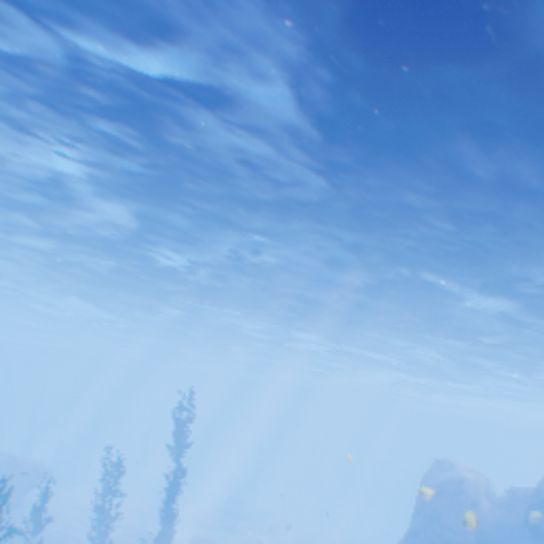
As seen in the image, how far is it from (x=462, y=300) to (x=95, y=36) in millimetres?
16064

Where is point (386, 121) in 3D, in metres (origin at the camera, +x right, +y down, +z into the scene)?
(2.19, -2.65, 13.20)

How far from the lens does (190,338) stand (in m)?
52.9

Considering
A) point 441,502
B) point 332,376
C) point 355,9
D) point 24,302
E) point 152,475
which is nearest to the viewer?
point 355,9

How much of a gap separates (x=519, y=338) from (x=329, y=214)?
1419 cm

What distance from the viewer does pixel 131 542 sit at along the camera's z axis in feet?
106

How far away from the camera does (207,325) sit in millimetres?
44234

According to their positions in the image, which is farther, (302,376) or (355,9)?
(302,376)

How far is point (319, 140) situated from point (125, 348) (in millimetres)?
63016

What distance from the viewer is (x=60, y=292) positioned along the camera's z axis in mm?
42845

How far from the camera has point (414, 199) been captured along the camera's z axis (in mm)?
16443

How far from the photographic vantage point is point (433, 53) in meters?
10.9

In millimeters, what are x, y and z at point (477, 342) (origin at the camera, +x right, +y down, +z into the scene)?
(9840, 3465, 31402)

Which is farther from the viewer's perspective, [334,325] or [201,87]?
[334,325]

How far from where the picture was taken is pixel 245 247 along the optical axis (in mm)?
23886

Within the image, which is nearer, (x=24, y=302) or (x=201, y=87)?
(x=201, y=87)

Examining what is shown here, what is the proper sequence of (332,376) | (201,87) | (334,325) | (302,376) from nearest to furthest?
(201,87)
(334,325)
(332,376)
(302,376)

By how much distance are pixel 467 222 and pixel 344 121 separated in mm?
5183

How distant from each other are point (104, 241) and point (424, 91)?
18.0 metres

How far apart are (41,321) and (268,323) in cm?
3202

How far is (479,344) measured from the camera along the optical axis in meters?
31.8

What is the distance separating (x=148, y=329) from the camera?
5298 cm

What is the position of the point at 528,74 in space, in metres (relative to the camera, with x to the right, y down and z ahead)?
(3.94, -2.89, 10.79)
